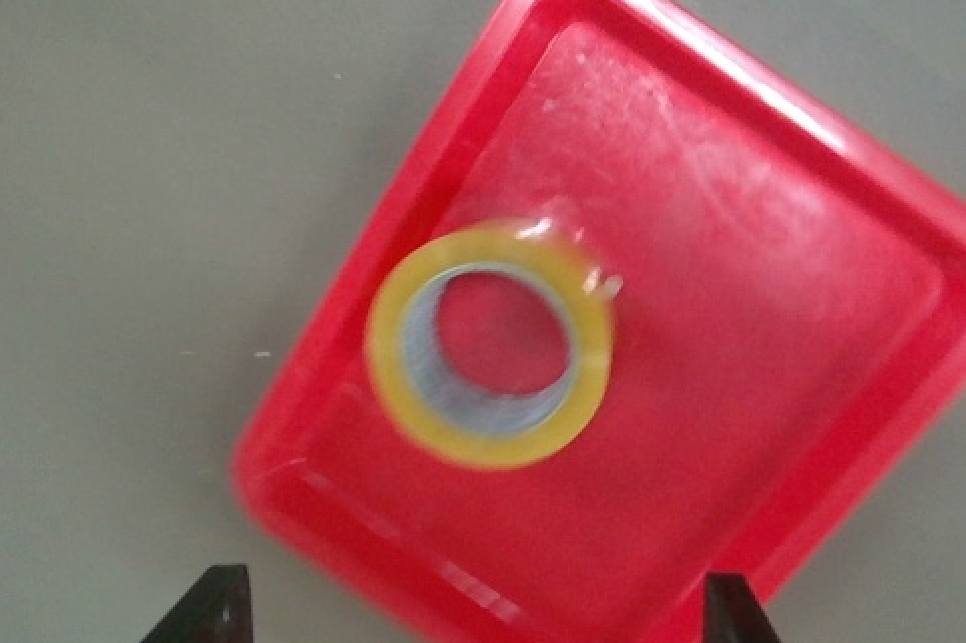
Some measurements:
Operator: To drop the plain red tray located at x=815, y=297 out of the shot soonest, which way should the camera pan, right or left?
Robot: Left.
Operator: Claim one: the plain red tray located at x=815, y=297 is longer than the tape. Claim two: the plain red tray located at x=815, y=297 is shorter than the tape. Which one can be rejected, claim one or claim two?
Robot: Claim two.
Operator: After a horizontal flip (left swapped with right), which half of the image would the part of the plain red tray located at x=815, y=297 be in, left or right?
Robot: Left.
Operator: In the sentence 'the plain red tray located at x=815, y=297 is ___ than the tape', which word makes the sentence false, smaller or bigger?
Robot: Smaller.
